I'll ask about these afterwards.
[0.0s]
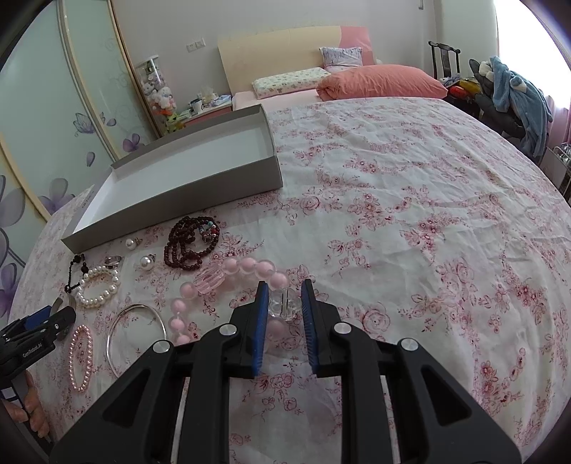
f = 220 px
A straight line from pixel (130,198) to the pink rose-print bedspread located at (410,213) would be 0.349 m long.
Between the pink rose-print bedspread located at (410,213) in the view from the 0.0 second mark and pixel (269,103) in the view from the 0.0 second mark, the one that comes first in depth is the pink rose-print bedspread located at (410,213) in the view from the 0.0 second mark.
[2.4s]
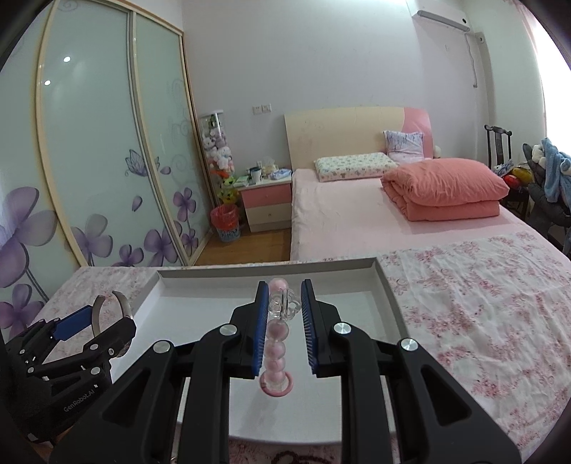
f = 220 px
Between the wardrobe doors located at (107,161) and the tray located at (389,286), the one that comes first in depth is the tray.
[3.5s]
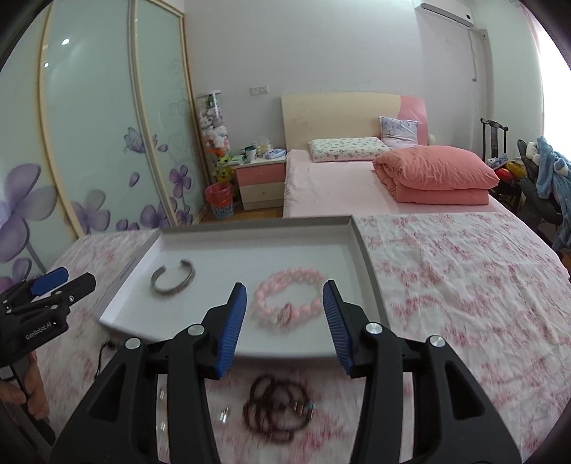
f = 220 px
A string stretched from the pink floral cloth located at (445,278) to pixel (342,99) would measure 2.021 m.
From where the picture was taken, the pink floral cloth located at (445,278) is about 0.219 m away.
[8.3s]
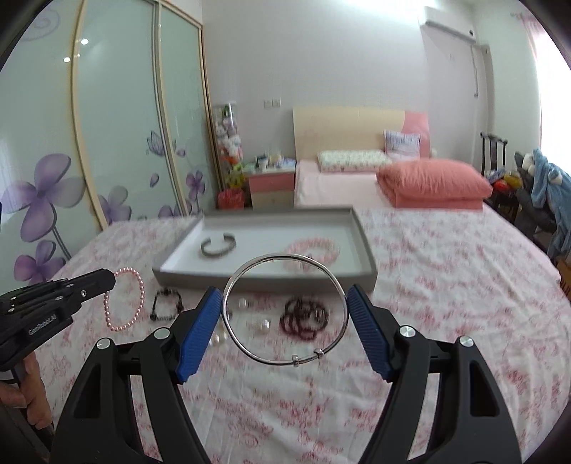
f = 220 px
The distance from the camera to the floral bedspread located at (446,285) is 0.248 m.
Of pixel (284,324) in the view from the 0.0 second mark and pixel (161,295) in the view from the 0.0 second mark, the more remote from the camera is pixel (161,295) in the view from the 0.0 second mark.
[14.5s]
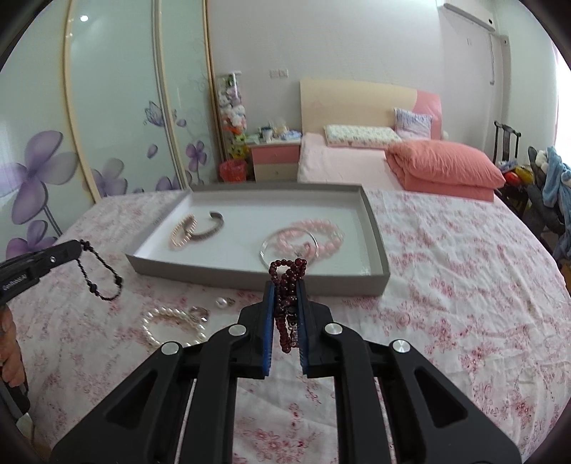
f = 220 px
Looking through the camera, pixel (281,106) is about 1.933 m away.
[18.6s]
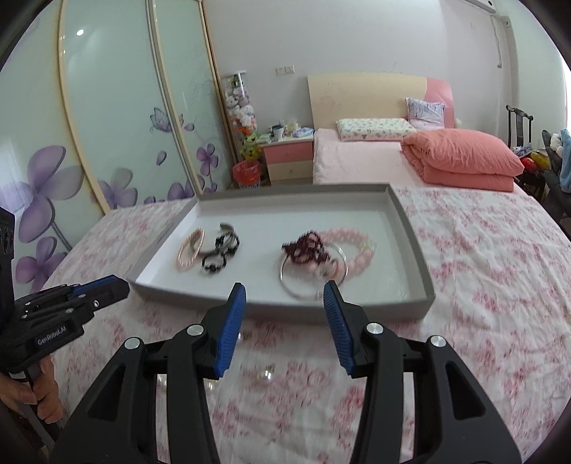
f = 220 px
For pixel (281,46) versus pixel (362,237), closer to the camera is pixel (362,237).
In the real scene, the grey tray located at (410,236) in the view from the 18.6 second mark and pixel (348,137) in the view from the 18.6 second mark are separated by 1.555 m, point to point.
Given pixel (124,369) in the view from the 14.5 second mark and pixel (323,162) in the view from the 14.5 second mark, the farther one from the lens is pixel (323,162) in the view from the 14.5 second mark.
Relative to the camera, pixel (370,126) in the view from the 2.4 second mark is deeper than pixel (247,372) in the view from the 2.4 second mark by 1.723 m.
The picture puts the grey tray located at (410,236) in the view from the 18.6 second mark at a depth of 0.213 m.
